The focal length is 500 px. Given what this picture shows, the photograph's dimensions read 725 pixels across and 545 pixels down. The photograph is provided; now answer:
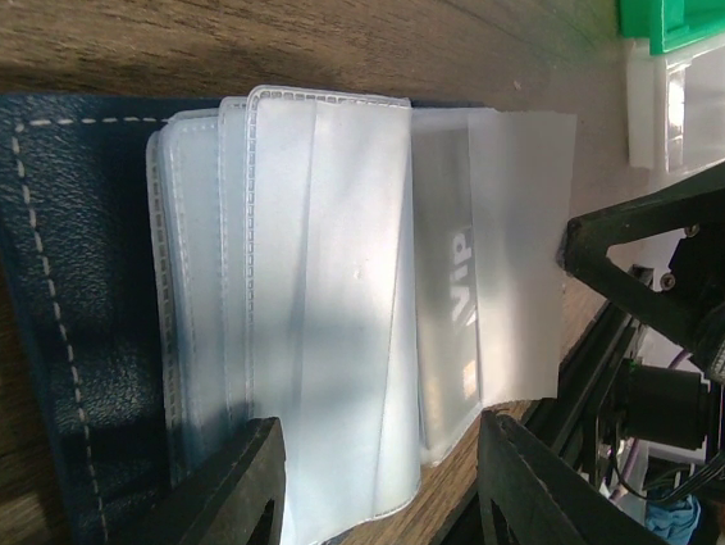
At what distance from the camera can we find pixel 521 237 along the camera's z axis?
0.508ft

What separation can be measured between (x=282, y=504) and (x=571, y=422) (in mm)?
274

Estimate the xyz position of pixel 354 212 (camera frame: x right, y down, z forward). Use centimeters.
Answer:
(-0.2, -1.2, 9.7)

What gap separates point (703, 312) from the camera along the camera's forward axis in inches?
6.49

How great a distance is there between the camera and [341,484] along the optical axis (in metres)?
0.109

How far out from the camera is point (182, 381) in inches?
3.22

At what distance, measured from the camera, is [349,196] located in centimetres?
9.5

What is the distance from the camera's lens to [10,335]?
0.067 metres

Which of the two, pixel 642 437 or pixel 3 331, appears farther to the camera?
pixel 642 437

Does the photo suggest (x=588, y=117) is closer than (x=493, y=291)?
No

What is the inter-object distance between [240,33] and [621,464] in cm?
45.7

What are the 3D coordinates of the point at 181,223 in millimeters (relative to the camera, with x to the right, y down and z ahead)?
(-27, -7, 74)

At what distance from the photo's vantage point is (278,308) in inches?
3.54

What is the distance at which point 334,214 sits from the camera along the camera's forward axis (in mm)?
94

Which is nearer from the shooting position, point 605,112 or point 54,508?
point 54,508

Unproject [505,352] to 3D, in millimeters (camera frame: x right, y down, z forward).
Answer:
(47, 26, 164)

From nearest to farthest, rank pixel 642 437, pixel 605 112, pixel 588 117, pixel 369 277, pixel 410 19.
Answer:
pixel 369 277, pixel 410 19, pixel 588 117, pixel 605 112, pixel 642 437

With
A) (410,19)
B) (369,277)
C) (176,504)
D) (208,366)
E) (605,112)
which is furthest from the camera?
(605,112)

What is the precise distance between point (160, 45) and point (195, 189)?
0.088 feet

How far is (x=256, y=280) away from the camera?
0.281 ft

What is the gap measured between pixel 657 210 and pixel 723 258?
0.036 m

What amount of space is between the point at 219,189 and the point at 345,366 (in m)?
0.045

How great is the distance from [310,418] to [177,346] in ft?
0.106
